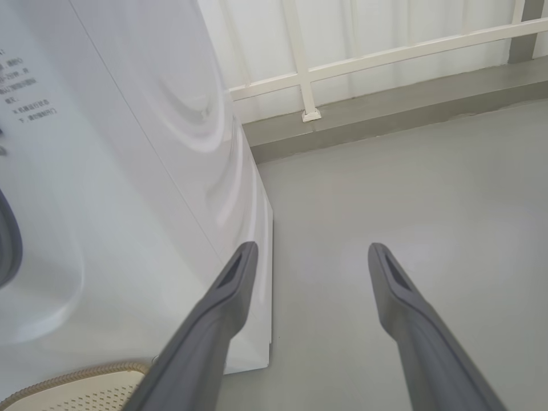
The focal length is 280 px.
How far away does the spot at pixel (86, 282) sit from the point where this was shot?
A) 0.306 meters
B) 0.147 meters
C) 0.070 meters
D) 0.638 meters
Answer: A
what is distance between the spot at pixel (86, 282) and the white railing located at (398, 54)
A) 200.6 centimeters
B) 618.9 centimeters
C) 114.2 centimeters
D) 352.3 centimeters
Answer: C
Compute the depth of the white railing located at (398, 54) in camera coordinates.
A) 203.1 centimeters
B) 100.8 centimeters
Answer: B
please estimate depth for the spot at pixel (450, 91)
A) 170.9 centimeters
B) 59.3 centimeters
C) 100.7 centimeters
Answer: C
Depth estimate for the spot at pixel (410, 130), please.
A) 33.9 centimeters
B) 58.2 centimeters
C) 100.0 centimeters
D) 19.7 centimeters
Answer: C
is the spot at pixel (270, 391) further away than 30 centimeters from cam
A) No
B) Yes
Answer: B
